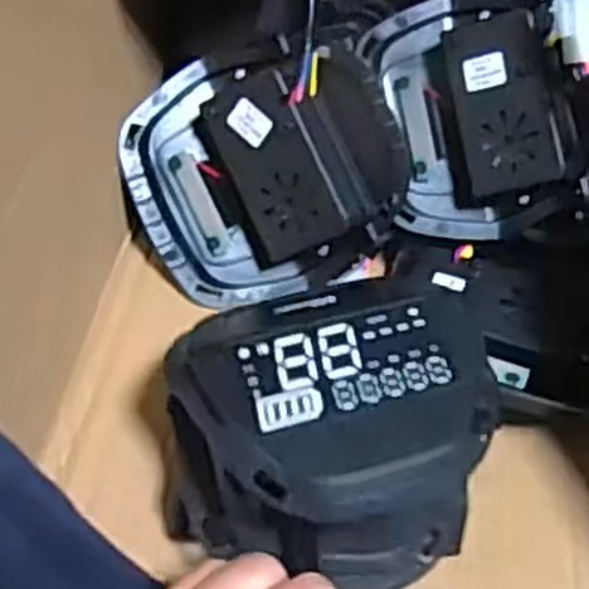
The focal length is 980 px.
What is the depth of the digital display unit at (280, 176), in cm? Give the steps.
Edges: (118, 169), (408, 169)
True size ≈ 14.5 cm
Size in pixels = 408 - 118 = 290 px
Depth = focal length · true size / size in pixels = 980 · 14.5 / 290 = 49.0 cm
